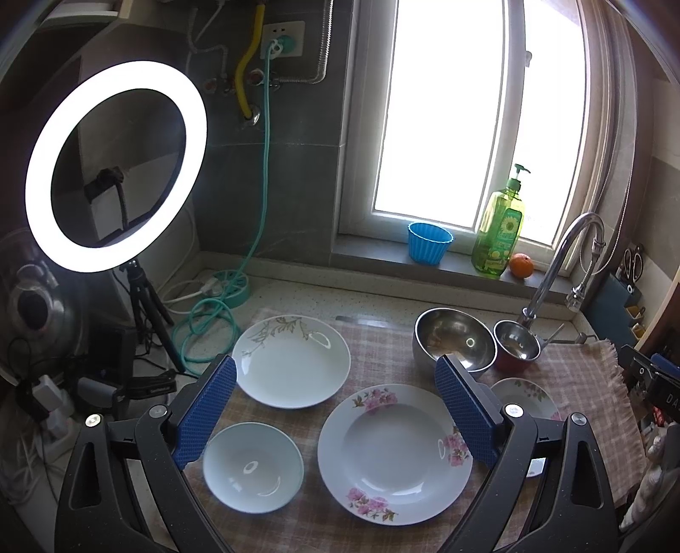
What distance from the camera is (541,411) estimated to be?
0.30m

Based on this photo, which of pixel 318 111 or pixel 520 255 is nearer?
pixel 318 111

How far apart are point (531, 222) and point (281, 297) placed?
77.2cm

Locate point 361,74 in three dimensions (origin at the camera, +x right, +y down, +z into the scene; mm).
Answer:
(58, -468, 448)

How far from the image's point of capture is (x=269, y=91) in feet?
1.30

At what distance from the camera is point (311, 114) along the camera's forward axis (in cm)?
42.3

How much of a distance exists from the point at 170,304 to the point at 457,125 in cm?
80.1

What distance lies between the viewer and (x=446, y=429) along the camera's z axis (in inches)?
11.54

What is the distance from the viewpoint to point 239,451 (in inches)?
9.47

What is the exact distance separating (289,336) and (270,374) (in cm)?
8.4

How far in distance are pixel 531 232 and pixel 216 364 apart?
0.90 metres

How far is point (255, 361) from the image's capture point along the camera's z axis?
0.39m

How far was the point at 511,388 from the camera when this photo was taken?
1.105 ft

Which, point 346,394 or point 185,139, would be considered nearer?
point 185,139

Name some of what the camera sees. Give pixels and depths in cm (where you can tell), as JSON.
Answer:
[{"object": "ring light", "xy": [115, 166]}, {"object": "small pale blue plate", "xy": [253, 468], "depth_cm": 23.8}, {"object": "pink-blossom plate", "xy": [395, 453], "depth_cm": 27.8}]

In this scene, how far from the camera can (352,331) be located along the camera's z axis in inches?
18.55

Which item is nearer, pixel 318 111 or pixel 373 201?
pixel 318 111

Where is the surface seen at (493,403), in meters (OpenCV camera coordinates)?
(0.054, 0.041, 0.070)
